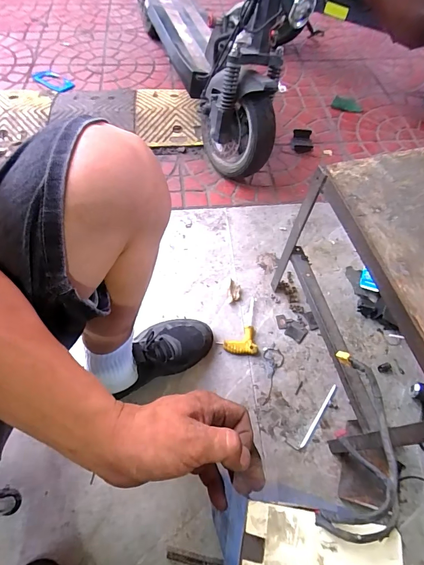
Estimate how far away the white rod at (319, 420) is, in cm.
67.0
